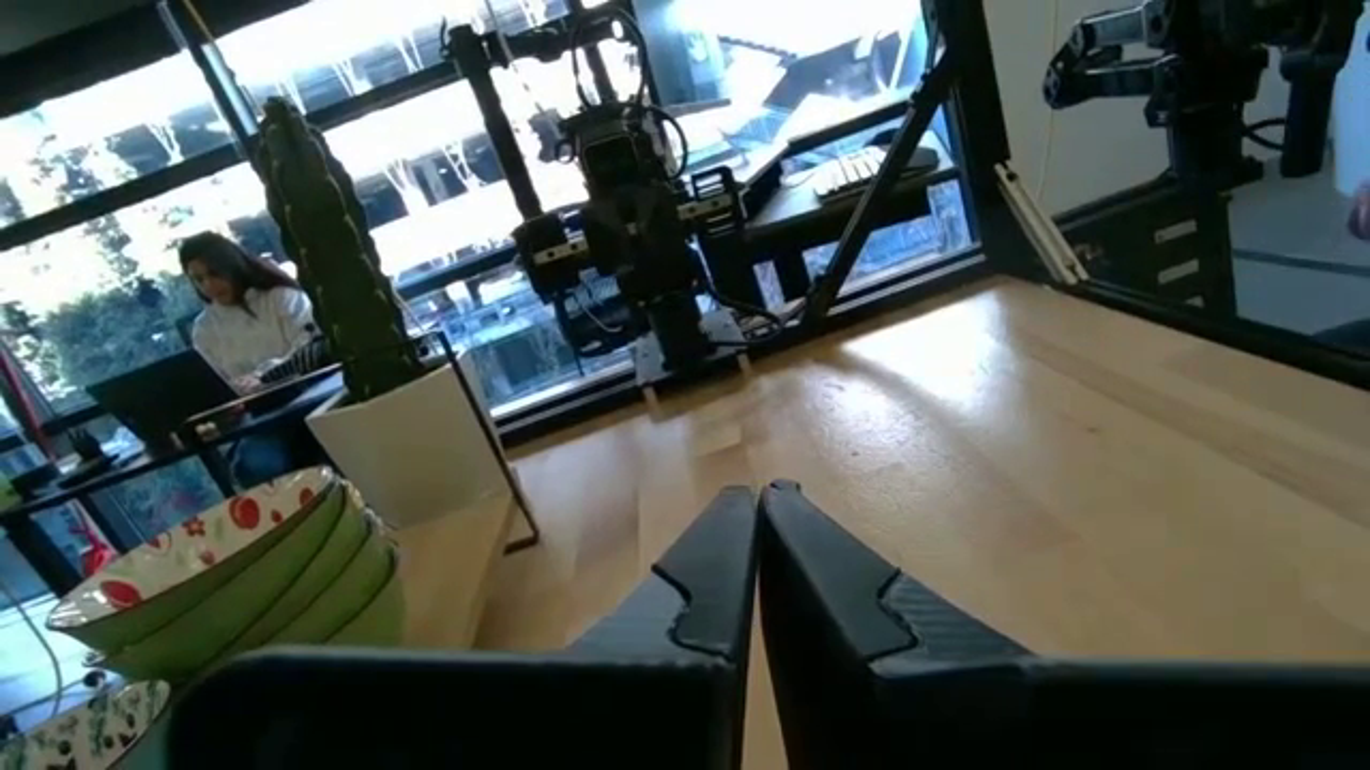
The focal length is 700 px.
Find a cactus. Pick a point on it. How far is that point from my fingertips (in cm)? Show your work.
Where the fingertips would meet: at (755, 513), depth: about 11.0 cm
Cactus: at (311, 195), depth: about 52.1 cm
Ahead = object depth - fingertip depth = 52.1 - 11.0 = 41.1 cm
Right of the fingertips: about -29.8 cm
Down from the fingertips: about -16.8 cm
Distance = sqrt(ahead^2 + right^2 + down^2) = sqrt(41.1^2 + (-29.8)^2 + (-16.8)^2) = 53.5 cm
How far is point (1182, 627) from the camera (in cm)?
27.9
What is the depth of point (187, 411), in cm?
200.7
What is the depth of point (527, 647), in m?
0.42
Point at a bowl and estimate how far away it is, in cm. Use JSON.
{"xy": [88, 736], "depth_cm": 26.9}
